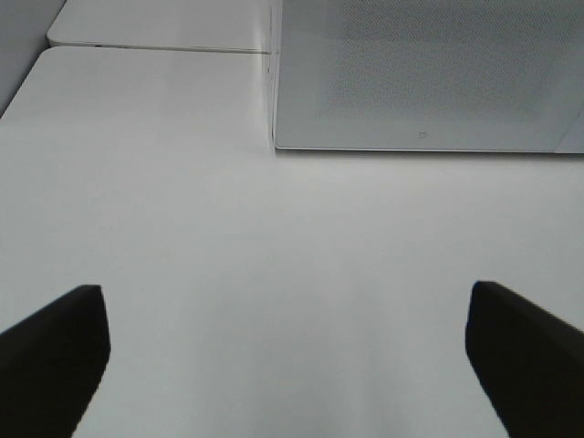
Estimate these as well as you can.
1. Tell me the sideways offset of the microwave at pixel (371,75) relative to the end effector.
8.8 cm to the right
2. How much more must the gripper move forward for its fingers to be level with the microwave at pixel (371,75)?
36.8 cm
